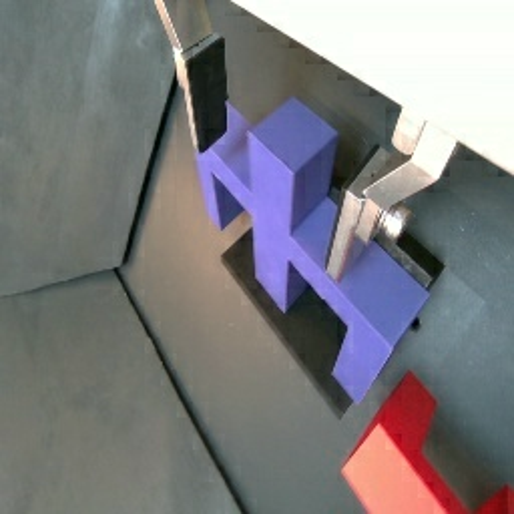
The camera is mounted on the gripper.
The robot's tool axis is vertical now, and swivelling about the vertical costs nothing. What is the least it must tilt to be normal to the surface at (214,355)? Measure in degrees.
about 0 degrees
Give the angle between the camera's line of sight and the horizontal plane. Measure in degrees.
about 53 degrees
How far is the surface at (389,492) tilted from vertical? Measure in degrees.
about 90 degrees
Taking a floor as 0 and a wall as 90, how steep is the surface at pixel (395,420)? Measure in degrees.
about 89 degrees
